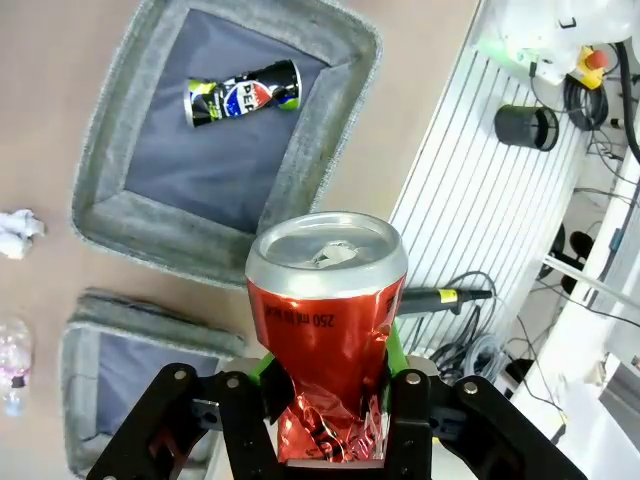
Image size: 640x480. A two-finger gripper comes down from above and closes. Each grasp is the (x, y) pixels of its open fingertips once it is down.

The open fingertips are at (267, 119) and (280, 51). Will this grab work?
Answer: Yes

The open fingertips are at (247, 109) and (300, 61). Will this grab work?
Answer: No

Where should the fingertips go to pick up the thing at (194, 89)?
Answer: [[236, 64], [246, 124]]

